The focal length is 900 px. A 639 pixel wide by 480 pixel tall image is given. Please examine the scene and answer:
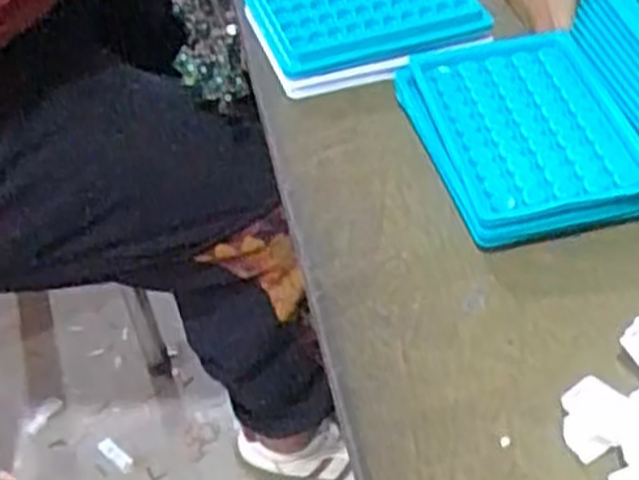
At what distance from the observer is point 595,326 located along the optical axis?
1.293ft

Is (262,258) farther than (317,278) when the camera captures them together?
Yes

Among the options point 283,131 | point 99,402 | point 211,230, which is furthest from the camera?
point 99,402

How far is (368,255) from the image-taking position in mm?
427

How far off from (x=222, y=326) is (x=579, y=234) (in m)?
0.477

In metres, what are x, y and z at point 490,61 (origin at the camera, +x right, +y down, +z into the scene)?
(0.096, -0.100, 0.494)

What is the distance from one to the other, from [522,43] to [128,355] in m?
0.907

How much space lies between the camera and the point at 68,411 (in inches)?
48.48

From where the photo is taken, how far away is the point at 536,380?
1.246 feet

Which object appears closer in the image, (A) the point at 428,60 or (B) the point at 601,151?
(B) the point at 601,151

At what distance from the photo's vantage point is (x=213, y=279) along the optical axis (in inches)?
31.24

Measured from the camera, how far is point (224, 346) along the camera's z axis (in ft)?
2.867

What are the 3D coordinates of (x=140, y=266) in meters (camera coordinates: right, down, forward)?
(-0.151, 0.022, 0.786)

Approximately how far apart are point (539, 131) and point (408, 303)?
0.120 meters

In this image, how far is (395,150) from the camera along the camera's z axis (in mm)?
476

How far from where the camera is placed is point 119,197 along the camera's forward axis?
2.476 ft

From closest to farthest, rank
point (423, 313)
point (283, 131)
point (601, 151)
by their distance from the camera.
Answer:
1. point (423, 313)
2. point (601, 151)
3. point (283, 131)

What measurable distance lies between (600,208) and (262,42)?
221 millimetres

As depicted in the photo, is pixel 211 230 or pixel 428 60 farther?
pixel 211 230

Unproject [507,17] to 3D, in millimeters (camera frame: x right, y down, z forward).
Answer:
(122, -144, 569)

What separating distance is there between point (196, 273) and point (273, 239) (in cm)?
8.0

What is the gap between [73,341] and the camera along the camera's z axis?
1.315 metres

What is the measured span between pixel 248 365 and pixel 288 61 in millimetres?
440
